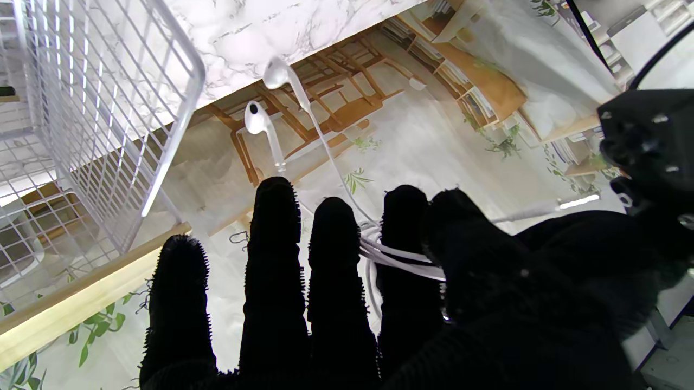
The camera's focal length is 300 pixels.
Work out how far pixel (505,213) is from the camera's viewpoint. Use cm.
82.3 cm
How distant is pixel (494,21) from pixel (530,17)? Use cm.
13.6 cm
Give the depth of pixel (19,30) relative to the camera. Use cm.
17.9 cm
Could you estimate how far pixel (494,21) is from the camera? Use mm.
1086 mm
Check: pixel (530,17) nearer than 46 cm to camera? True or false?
false
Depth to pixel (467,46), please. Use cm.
108.2 cm
